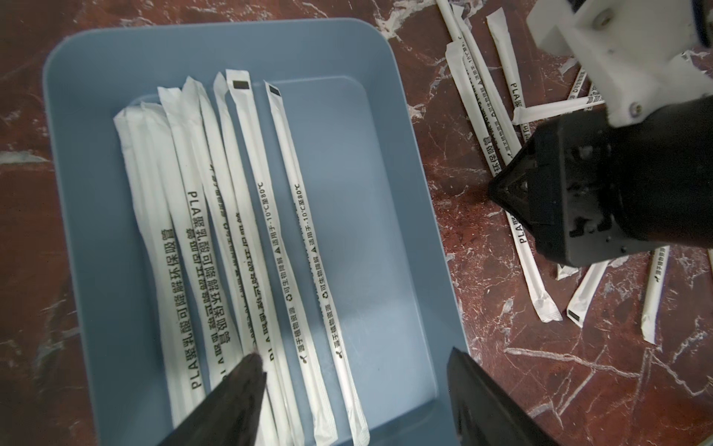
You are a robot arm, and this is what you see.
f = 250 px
(1) Is the grey-blue storage box located at (405, 154) left or right of the robot hand?
Solution: Right.
(2) How far should the end effector advance along its axis to be level with the grey-blue storage box located at (405, 154)?
Solution: ~11.4cm.
(3) Find the gripper-frame vertical offset from the pointing axis to the grey-blue storage box located at (405, 154).
Solution: 4.8cm up.
